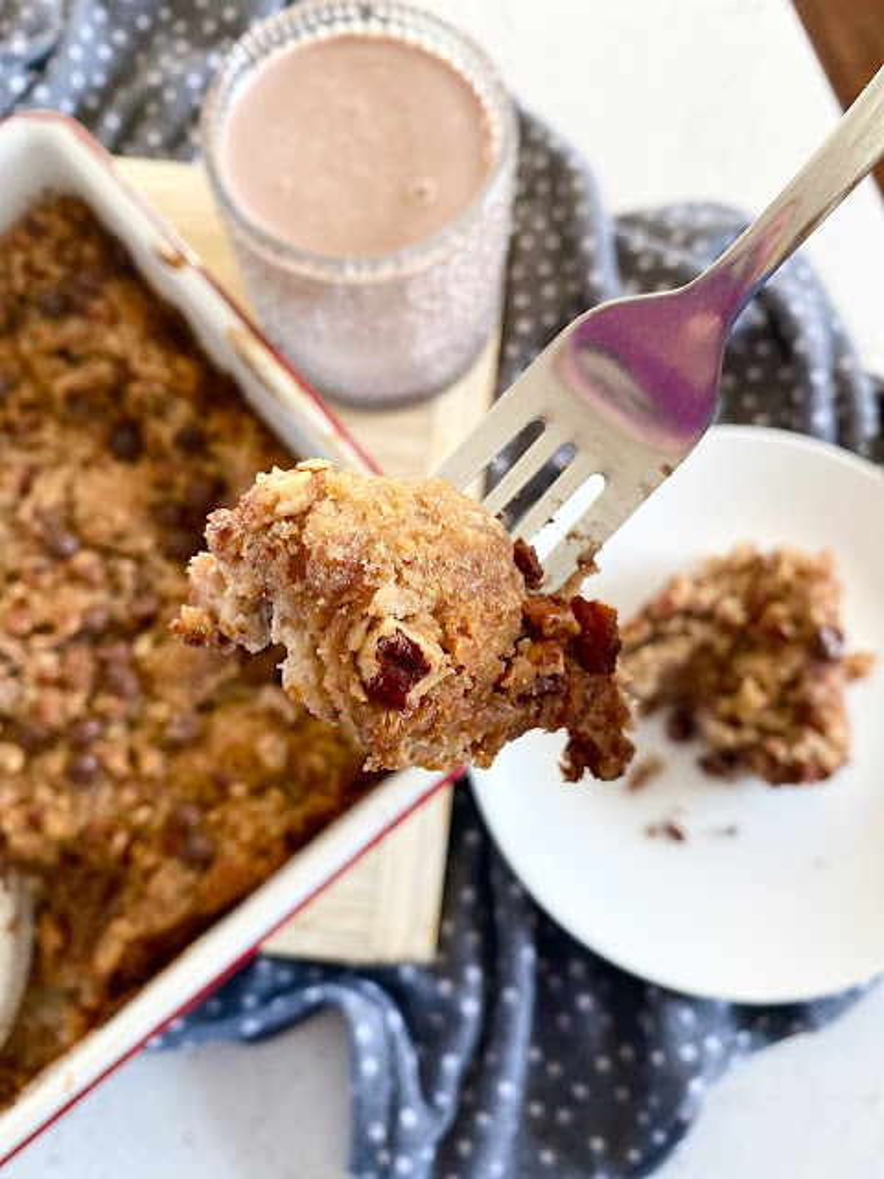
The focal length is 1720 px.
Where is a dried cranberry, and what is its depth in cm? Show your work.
Position in the image: (396, 671)
Edge pixels: (387, 706), (406, 634)
Size in the image = sqrt((406 - 387)^2 + (706 - 634)^2) = 74 px
Actual size: about 1.1 cm
Depth = focal length * actual size / size in the image = 1720 * 1.1 / 74 = 25.6 cm
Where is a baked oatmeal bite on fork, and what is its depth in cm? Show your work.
Position in the image: (409, 619)
Edge pixels: (207, 527), (627, 719)
Size in the image = sqrt((627 - 207)^2 + (719 - 527)^2) = 462 px
Actual size: about 7.5 cm
Depth = focal length * actual size / size in the image = 1720 * 7.5 / 462 = 27.9 cm
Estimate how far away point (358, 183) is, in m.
0.40
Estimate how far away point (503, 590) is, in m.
0.28
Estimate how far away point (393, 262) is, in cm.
38.7
